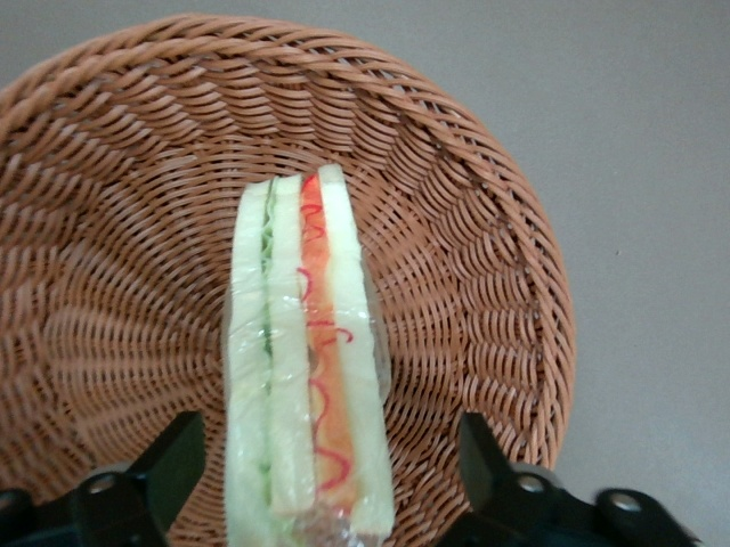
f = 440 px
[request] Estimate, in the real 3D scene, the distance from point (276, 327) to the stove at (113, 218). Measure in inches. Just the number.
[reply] stove not visible
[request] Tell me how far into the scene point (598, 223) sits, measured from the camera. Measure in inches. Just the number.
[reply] 9.8
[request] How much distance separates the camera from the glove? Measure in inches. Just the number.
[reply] glove not found
